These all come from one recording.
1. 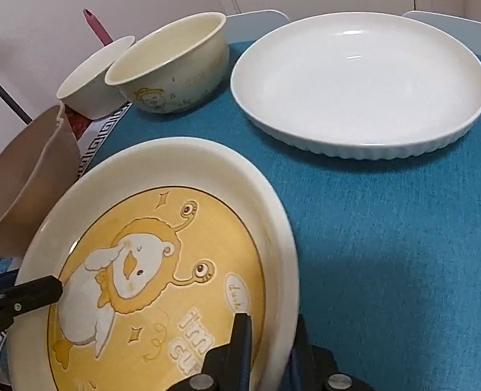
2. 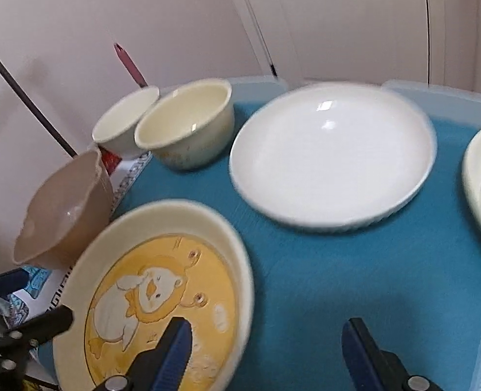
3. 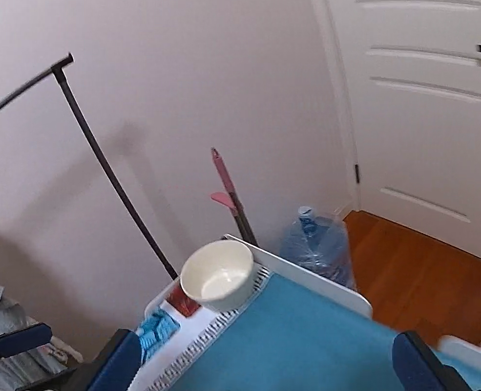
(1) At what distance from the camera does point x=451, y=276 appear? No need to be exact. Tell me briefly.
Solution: The depth of point x=451, y=276 is 89 centimeters.
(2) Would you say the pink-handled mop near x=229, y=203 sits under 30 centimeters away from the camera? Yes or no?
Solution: no
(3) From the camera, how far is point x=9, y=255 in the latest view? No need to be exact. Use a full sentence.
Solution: Point x=9, y=255 in the latest view is at a depth of 54 centimeters.
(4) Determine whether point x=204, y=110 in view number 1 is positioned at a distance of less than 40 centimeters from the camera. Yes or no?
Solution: yes
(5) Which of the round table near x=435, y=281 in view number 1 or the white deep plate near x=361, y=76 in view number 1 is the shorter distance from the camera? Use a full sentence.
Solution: In the depth comparison of the round table near x=435, y=281 in view number 1 and the white deep plate near x=361, y=76 in view number 1, the closer one is the round table.
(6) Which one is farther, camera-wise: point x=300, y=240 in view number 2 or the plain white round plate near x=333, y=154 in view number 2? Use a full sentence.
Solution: Out of point x=300, y=240 in view number 2 and the plain white round plate near x=333, y=154 in view number 2, the one further from the camera is the plain white round plate near x=333, y=154 in view number 2.
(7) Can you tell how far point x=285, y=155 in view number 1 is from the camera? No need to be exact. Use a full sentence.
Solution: The camera is separated from point x=285, y=155 in view number 1 by 16 centimeters.
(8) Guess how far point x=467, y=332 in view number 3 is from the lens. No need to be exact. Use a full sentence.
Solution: Relative to the camera, point x=467, y=332 in view number 3 sits at a depth of 71 centimeters.
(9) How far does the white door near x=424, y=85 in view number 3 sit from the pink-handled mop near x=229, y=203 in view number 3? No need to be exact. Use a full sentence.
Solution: As the crow flies, the pink-handled mop near x=229, y=203 in view number 3 to the white door near x=424, y=85 in view number 3 is 71 centimeters.
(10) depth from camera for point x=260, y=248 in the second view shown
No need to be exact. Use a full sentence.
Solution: Point x=260, y=248 in the second view shown appears at a camera distance of 20 centimeters.
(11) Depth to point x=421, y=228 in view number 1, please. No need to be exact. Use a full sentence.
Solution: From where the picture was taken, point x=421, y=228 in view number 1 is about 11 centimeters away.
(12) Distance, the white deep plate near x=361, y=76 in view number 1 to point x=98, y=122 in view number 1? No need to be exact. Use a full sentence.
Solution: The distance of the white deep plate near x=361, y=76 in view number 1 from point x=98, y=122 in view number 1 is about 24 centimeters.
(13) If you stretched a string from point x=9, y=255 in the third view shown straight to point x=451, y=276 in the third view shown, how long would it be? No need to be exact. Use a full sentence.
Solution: The 3D distance between point x=9, y=255 in the third view shown and point x=451, y=276 in the third view shown comes to 140 centimeters.
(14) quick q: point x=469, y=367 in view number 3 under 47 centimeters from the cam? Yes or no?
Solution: yes
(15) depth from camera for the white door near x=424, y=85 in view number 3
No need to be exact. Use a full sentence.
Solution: Measured from the camera, the white door near x=424, y=85 in view number 3 is 77 centimeters away.
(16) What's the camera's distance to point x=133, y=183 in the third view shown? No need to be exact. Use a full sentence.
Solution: Seen from the camera, point x=133, y=183 in the third view shown lies at a depth of 71 centimeters.
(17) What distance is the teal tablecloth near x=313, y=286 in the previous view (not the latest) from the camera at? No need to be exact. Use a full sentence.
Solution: Judging by eye, the teal tablecloth near x=313, y=286 in the previous view (not the latest) is 17 centimeters from the camera.
